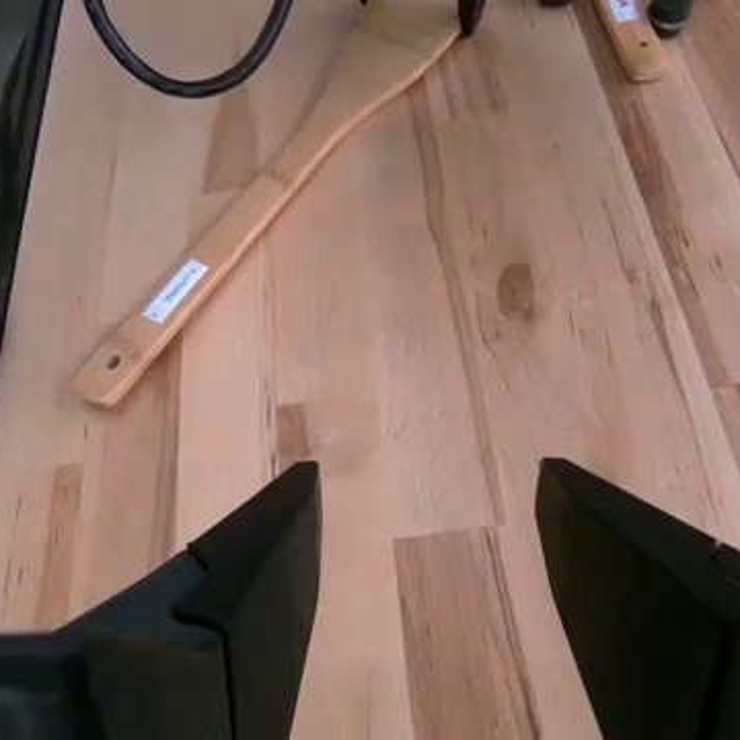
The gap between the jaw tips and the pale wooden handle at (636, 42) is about three hundred twenty-four millimetres.
